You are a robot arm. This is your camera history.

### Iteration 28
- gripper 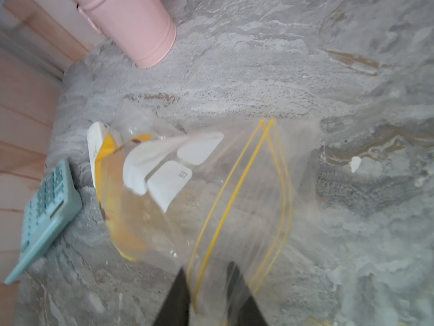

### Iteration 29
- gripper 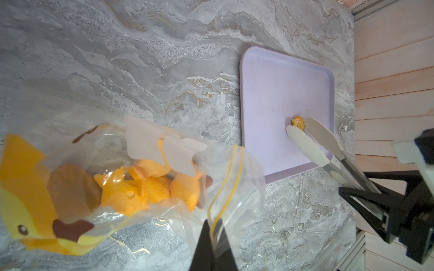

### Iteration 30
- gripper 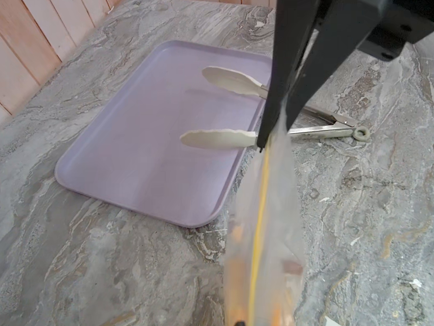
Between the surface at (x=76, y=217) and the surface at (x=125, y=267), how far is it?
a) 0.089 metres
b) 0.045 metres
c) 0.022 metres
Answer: a) 0.089 metres
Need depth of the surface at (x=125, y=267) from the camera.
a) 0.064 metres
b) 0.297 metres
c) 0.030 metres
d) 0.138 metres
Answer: b) 0.297 metres
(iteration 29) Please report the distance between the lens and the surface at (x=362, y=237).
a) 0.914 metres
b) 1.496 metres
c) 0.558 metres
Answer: c) 0.558 metres
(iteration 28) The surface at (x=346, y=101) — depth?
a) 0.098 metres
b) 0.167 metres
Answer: b) 0.167 metres
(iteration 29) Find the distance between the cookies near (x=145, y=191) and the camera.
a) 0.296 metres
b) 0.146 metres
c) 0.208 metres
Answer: b) 0.146 metres
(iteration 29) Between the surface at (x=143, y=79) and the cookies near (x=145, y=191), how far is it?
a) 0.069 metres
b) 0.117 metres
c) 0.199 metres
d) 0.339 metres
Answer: b) 0.117 metres
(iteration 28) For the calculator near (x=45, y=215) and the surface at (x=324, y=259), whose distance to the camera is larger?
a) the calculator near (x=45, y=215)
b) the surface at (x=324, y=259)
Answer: a) the calculator near (x=45, y=215)
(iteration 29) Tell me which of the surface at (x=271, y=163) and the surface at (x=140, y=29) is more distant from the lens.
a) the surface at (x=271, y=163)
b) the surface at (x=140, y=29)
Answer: a) the surface at (x=271, y=163)
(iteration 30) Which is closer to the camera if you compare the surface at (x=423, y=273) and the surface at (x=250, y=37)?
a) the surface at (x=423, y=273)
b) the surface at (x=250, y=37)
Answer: a) the surface at (x=423, y=273)
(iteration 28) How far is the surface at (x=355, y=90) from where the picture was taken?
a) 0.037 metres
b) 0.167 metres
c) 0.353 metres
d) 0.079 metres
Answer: b) 0.167 metres
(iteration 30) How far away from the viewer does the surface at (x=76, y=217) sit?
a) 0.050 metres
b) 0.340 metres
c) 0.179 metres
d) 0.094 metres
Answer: b) 0.340 metres
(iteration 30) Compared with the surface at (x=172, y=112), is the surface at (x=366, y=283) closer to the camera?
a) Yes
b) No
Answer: a) Yes
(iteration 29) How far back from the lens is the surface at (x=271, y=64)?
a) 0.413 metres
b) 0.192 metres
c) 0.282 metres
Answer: c) 0.282 metres
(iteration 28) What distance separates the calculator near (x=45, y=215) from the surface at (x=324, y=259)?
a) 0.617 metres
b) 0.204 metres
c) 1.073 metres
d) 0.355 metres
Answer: d) 0.355 metres
